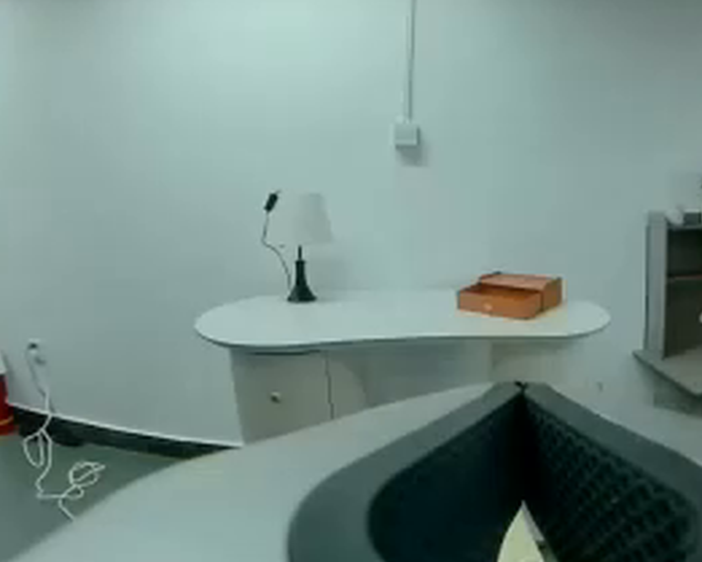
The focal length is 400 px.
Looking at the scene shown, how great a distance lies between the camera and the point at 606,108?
1.278 metres

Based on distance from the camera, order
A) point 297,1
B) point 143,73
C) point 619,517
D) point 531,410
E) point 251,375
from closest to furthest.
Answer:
1. point 619,517
2. point 531,410
3. point 251,375
4. point 297,1
5. point 143,73

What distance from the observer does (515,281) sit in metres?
1.239

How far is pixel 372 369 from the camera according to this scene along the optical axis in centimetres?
164.2

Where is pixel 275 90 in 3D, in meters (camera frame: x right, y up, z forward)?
(-0.323, 0.707, 1.522)

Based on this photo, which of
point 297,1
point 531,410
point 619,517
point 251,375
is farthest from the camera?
point 297,1

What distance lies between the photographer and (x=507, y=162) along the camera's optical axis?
140.4 cm

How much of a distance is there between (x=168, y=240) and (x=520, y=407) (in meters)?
1.792

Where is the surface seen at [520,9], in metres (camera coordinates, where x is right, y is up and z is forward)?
(0.601, 1.074, 1.274)

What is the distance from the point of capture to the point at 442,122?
142.3 cm

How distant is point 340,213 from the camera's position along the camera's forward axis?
61.43 inches

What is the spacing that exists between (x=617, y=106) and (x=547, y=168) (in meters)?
0.414

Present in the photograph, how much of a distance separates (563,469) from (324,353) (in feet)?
3.567

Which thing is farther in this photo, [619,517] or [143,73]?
[143,73]

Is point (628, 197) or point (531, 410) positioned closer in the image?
point (531, 410)

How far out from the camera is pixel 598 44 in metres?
1.231

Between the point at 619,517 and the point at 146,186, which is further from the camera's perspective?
the point at 146,186

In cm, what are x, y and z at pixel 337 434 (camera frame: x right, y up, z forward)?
(-0.4, -3.3, 9.3)

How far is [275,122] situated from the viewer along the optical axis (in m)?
1.543

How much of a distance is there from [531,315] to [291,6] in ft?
4.778

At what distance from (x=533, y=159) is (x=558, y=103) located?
256mm

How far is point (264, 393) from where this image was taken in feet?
3.827

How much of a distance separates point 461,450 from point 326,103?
1.575 meters
